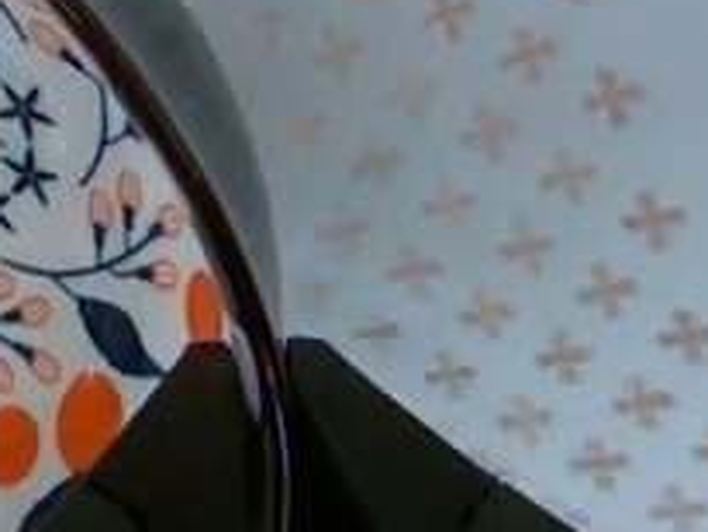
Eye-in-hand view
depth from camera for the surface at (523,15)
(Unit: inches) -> Around 11.6 inches.
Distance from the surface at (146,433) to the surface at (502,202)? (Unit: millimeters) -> Around 242 millimeters.
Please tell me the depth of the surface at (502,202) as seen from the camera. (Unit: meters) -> Around 0.316 meters.
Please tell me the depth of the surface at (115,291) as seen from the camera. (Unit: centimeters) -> Around 13.6 centimeters.
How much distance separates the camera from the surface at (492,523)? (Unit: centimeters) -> Around 7.3 centimeters.
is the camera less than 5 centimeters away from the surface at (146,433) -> No.
